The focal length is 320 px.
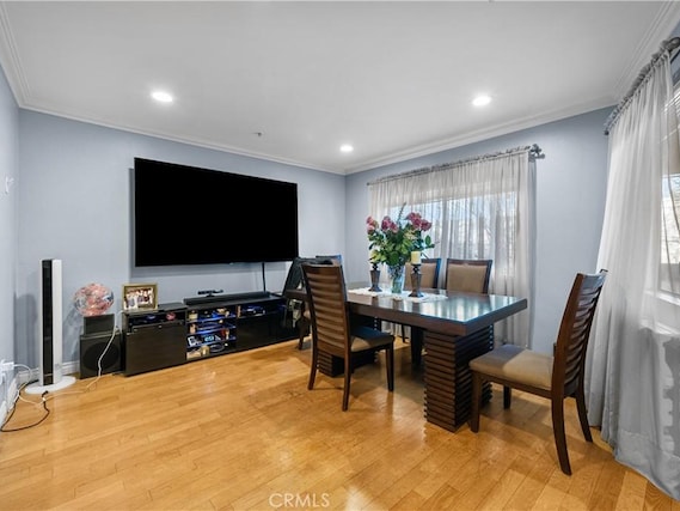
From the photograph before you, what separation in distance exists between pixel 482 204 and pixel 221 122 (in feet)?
9.45

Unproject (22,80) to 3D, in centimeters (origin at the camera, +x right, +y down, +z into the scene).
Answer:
(-240, -132, 244)

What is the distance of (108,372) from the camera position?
2.98 meters

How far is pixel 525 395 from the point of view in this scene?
2.53 m

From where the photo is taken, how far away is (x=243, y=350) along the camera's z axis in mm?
3668

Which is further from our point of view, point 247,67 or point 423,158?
point 423,158

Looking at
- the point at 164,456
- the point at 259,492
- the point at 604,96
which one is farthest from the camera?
the point at 604,96

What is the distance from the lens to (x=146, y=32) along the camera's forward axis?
1.93 meters

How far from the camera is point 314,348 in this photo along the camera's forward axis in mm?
2597

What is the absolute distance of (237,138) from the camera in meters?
3.71

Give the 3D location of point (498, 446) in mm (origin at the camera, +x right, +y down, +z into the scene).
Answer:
(940, 1129, 1864)

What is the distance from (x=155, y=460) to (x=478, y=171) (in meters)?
3.70

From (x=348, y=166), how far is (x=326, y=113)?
2028 millimetres

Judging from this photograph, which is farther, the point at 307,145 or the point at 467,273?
the point at 307,145

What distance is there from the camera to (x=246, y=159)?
4.21 metres

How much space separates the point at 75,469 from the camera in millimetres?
1716

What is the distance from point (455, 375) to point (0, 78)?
144 inches

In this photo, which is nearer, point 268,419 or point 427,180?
point 268,419

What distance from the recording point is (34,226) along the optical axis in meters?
2.86

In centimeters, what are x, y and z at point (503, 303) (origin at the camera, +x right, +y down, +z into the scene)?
(120, 35, 230)

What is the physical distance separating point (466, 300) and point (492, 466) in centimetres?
111

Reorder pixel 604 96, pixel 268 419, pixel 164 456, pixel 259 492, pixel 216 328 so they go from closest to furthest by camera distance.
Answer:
pixel 259 492
pixel 164 456
pixel 268 419
pixel 604 96
pixel 216 328

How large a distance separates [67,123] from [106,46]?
4.69ft
